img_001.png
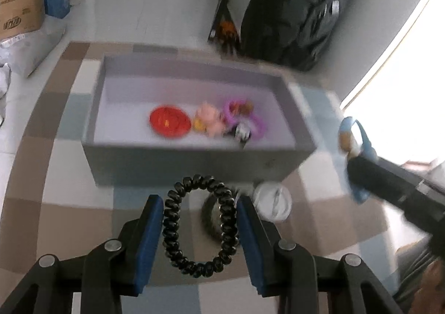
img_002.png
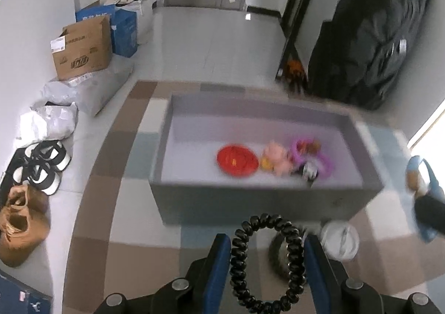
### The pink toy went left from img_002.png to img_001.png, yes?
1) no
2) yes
2) yes

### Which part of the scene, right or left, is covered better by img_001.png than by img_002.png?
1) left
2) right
2) right

